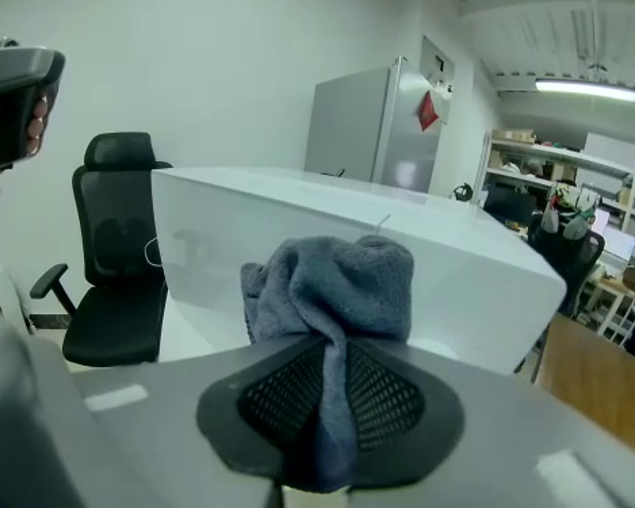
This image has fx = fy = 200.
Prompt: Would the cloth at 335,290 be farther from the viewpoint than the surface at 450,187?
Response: no

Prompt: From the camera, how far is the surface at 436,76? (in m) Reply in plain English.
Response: The image puts the surface at 436,76 at a depth of 1.05 m.

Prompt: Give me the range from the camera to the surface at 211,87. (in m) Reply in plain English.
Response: From the lens, the surface at 211,87 is about 0.80 m away.

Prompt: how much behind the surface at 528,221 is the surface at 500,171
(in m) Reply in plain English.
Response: Compared with the surface at 528,221, the surface at 500,171 is farther from the lens by 0.34 m.

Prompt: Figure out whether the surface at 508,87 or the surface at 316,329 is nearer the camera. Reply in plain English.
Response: Between the surface at 316,329 and the surface at 508,87, the one closer to the camera is the surface at 316,329.

